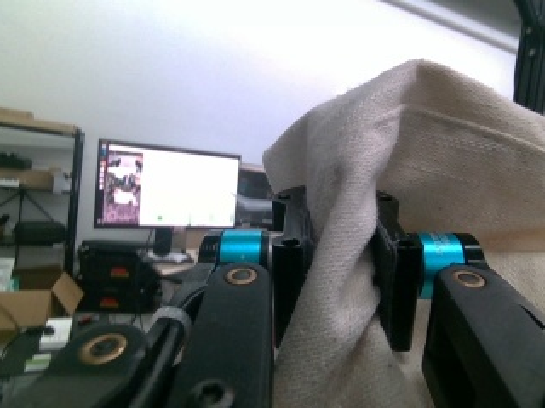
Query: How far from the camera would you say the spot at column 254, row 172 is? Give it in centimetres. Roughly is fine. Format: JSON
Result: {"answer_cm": 195}
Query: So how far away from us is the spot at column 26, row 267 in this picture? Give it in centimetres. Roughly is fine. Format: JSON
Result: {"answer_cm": 245}
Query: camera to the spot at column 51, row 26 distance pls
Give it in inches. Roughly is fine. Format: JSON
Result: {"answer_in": 101}
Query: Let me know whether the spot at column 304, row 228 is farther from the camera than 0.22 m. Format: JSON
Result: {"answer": false}
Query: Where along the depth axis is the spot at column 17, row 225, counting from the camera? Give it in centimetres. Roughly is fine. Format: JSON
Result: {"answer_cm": 250}
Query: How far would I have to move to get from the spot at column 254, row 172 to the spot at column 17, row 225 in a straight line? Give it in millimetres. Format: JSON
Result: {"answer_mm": 1685}
